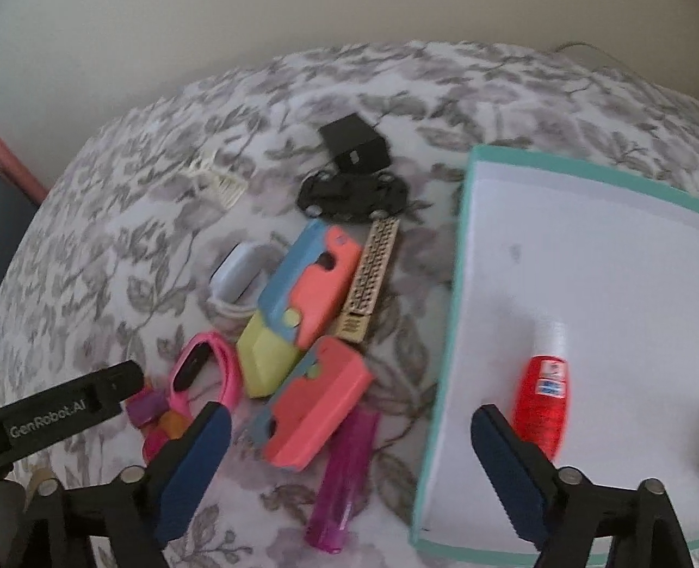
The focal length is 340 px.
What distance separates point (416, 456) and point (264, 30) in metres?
0.598

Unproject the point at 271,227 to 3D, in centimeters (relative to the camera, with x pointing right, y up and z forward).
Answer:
(-6.0, 4.5, 25.3)

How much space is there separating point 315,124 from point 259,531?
33.2cm

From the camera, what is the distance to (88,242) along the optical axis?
1.080 feet

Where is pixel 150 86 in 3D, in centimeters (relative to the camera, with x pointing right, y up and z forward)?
(-42.5, 43.9, 53.5)

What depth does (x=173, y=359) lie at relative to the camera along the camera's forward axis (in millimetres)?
218

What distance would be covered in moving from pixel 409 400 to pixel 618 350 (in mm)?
130

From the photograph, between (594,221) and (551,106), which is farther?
(551,106)

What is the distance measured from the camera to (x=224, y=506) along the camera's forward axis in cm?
15.9

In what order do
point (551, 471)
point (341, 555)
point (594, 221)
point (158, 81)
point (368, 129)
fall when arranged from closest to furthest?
1. point (551, 471)
2. point (341, 555)
3. point (594, 221)
4. point (368, 129)
5. point (158, 81)

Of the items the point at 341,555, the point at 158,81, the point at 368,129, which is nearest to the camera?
the point at 341,555

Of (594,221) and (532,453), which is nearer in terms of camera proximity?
(532,453)

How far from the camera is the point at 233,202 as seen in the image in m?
0.277

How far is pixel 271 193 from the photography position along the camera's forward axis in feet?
0.893

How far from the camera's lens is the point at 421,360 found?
0.583 ft

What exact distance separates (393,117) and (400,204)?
13.1cm

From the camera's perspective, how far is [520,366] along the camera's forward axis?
0.159 metres

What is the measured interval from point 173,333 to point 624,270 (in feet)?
1.064

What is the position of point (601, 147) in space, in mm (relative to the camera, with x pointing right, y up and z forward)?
(221, 126, 216)

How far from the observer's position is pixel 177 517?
59mm

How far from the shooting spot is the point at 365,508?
0.145 m

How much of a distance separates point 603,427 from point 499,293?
100mm

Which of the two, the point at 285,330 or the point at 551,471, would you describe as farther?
the point at 285,330
